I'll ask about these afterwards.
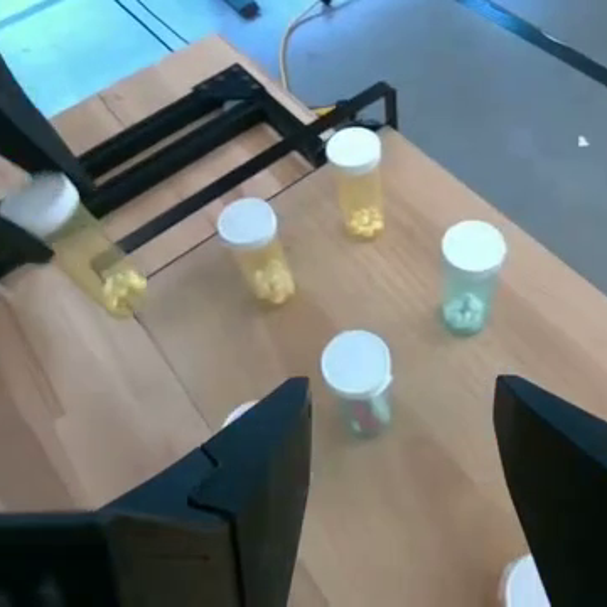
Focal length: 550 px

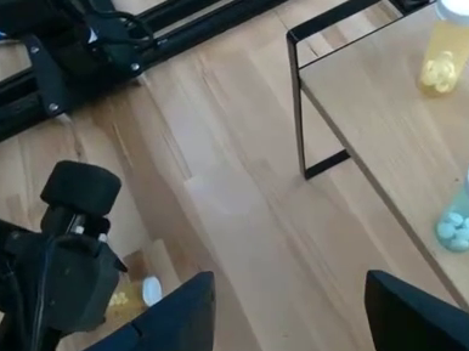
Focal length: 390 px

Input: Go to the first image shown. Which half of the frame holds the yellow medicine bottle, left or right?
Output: Left.
